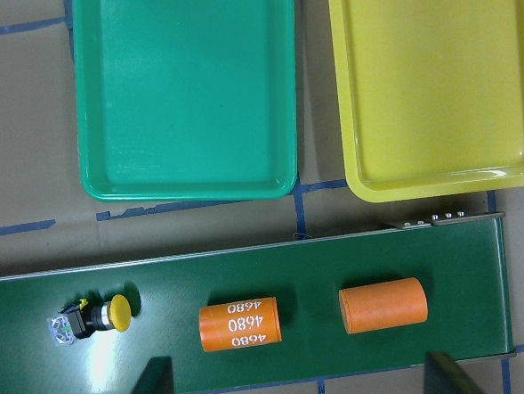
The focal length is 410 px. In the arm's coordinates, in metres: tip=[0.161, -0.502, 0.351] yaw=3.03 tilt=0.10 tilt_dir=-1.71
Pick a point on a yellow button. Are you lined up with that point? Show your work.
Yellow button: pixel (119, 309)
Spot straight below the gripper: (276, 264)
Offset right in the picture ≈ -0.168 m
Offset up in the picture ≈ -0.044 m
Picture right, in the arm's axes = (cos(yaw), sin(yaw)) = (cos(3.03), sin(3.03)) = (-0.994, 0.111)
Picture up, in the arm's axes = (-sin(yaw), cos(yaw)) = (-0.111, -0.994)
Move = offset right × picture right + offset up × picture up = -0.168 × (-0.994, 0.111) + (-0.044) × (-0.111, -0.994) = (0.172, 0.025) m
New position = tip + move = (0.161, -0.502) + (0.172, 0.025) = (0.333, -0.477) m
Distance to move = √(0.172² + 0.025²) = 0.174 m
Lined up (within 0.02 m)? 0.174 ≥ 0.02, so no
